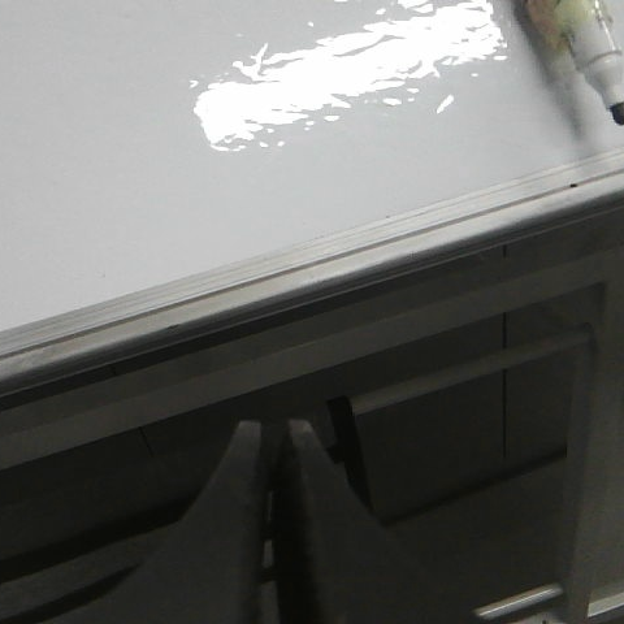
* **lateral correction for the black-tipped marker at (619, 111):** Right
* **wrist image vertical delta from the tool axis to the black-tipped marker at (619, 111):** Up 1.9 inches
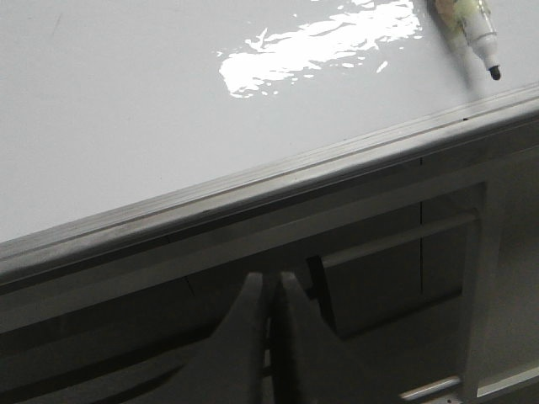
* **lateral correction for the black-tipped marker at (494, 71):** Right
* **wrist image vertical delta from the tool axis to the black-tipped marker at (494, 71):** Up 1.9 inches
